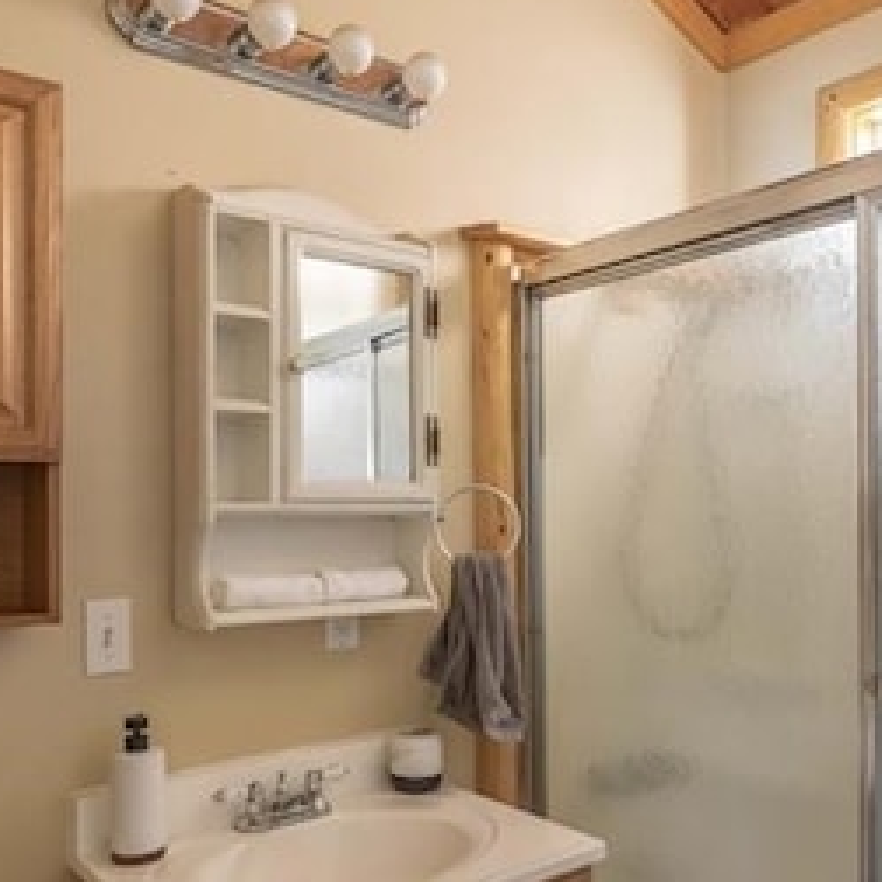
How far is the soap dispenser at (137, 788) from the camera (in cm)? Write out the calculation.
Edge pixels: (137, 711), (137, 864)
Physical size ~ 22.0 cm
Size in the image = 864 - 711 = 153 px
Focal length ~ 910 px
Depth = focal length * physical size / size in the image = 910 * 22.0 / 153 = 130.8 cm
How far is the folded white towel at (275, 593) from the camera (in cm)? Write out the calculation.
Edge pixels: (211, 592), (325, 586)
Physical size ~ 18.8 cm
Size in the image = sqrt((325 - 211)**2 + (592 - 586)**2) = 114 px
Depth = focal length * physical size / size in the image = 910 * 18.8 / 114 = 150.1 cm
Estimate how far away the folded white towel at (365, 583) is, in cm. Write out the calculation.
Edge pixels: (323, 586), (411, 582)
Physical size ~ 15.6 cm
Size in the image = sqrt((411 - 323)**2 + (586 - 582)**2) = 88 px
Depth = focal length * physical size / size in the image = 910 * 15.6 / 88 = 161.3 cm
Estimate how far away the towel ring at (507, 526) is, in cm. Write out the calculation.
Edge pixels: (435, 520), (521, 520)
Physical size ~ 17.5 cm
Size in the image = 521 - 435 = 86 px
Depth = focal length * physical size / size in the image = 910 * 17.5 / 86 = 185.2 cm
